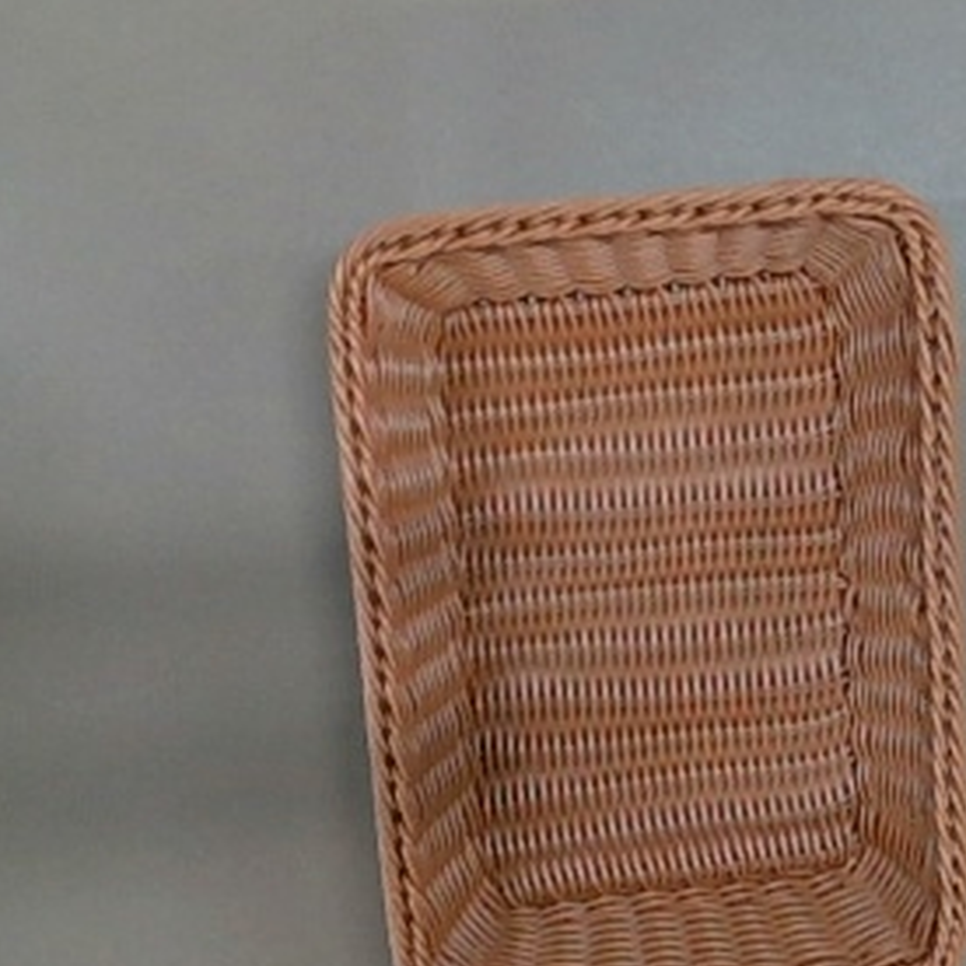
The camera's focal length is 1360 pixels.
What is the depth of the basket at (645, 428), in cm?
54.5
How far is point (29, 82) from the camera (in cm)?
57.7
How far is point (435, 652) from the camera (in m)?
0.59
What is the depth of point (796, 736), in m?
0.61
